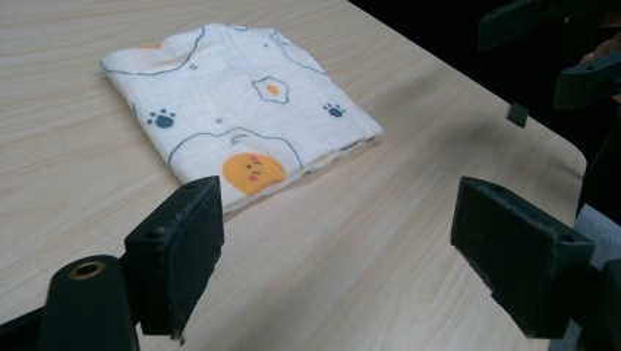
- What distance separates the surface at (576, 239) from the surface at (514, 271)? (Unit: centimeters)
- 1.5cm
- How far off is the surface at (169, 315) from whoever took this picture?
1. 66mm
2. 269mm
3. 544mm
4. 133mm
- 1
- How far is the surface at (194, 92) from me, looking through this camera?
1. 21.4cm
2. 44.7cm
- 1
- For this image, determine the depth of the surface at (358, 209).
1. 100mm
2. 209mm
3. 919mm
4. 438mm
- 2
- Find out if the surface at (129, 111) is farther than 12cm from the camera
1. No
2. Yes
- 2
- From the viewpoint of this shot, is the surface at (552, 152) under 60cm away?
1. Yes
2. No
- 1
